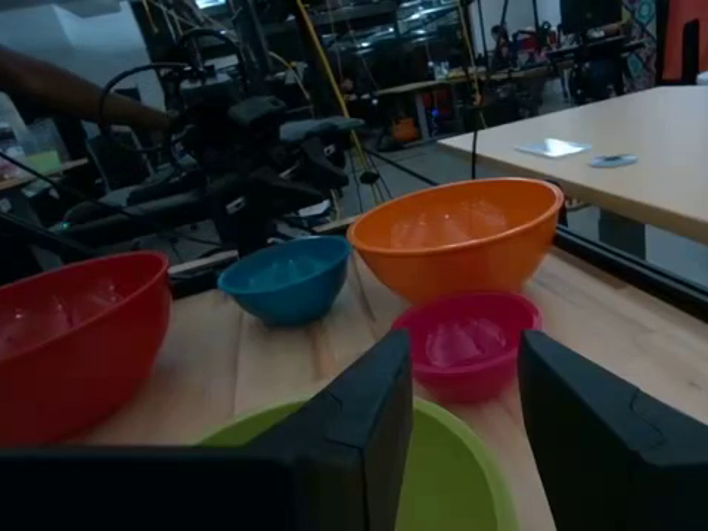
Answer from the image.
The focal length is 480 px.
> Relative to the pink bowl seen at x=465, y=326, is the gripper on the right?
No.
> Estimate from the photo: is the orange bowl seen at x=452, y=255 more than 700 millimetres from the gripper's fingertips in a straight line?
No.
